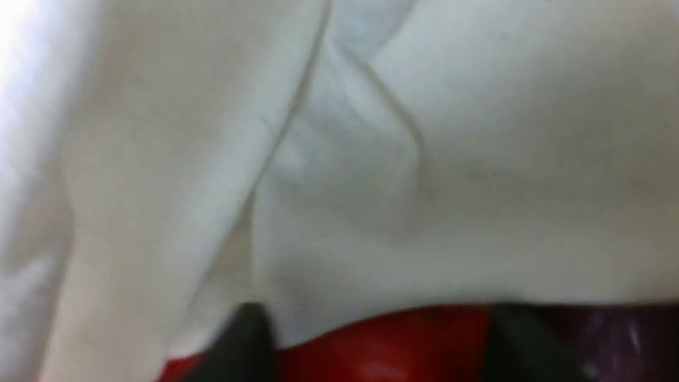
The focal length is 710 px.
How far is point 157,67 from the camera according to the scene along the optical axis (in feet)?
0.393

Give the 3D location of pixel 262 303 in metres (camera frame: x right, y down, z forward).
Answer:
(-0.013, 0.019, 0.122)

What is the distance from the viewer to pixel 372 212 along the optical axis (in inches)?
4.72

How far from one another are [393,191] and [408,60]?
2.2 cm

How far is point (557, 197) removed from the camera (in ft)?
0.400

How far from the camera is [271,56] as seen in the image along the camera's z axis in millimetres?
117

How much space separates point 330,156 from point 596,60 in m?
0.046

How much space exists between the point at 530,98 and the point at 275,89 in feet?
0.141

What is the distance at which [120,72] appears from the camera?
120mm

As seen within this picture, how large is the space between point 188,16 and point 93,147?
0.089ft

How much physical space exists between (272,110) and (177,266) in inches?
1.22

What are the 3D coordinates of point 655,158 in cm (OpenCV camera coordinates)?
(5.4, -0.6, 12.0)

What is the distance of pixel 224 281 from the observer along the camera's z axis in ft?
0.410

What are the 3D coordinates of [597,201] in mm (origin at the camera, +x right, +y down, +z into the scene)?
(45, 2, 121)

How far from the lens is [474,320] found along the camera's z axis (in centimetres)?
12.5

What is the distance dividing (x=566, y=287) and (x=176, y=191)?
0.220 feet

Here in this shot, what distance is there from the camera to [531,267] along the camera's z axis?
11.9 centimetres

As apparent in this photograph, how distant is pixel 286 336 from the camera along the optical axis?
0.122m
